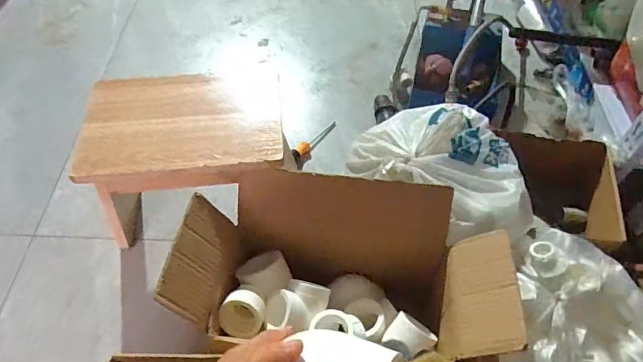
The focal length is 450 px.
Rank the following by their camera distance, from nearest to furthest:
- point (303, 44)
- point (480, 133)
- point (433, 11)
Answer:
point (480, 133), point (433, 11), point (303, 44)

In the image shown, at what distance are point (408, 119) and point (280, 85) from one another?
0.463m

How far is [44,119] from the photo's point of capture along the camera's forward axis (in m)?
1.126

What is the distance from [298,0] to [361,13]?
0.200 meters

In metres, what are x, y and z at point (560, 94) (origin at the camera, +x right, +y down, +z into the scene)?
(0.533, -0.192, 1.012)

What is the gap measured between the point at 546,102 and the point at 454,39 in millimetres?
264

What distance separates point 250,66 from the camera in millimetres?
1190

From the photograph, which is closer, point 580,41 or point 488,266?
point 488,266

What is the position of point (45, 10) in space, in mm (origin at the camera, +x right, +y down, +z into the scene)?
(-813, -502, 1338)

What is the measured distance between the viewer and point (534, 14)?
3.870 ft

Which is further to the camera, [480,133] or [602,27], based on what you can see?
[602,27]

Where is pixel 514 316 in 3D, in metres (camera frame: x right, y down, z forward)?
(0.237, 0.165, 0.557)

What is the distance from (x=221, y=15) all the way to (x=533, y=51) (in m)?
0.850

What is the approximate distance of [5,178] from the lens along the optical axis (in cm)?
103.9

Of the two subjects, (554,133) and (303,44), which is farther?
(303,44)

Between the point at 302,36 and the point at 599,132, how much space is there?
75.7 cm

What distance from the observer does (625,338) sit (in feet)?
2.173

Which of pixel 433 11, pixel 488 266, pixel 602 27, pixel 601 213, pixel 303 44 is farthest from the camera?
pixel 303 44

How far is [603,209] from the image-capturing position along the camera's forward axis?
818 mm

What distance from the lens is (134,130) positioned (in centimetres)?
71.7

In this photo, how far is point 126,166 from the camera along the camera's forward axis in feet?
2.106

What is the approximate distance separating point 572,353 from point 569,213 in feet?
1.061

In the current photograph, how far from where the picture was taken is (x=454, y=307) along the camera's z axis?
2.045 ft
